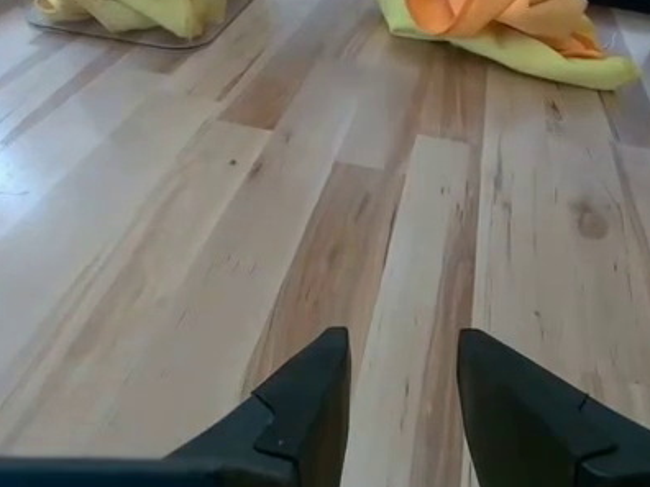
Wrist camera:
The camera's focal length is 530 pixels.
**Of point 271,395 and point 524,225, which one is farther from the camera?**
point 524,225

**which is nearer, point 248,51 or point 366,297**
point 366,297

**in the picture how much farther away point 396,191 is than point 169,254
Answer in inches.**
1.8

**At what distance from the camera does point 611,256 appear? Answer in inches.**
10.8

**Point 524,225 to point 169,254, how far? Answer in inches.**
7.4

